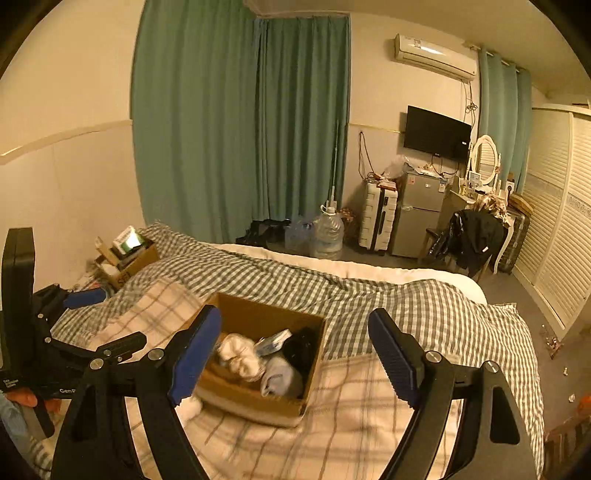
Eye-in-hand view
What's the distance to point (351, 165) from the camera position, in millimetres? about 2144 mm
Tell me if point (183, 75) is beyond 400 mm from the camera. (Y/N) Y
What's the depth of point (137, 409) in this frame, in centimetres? about 22.1 cm
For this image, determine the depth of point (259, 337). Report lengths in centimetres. about 44.6 cm
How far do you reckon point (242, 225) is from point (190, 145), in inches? about 42.4 in
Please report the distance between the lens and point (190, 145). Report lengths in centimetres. about 120.1 cm
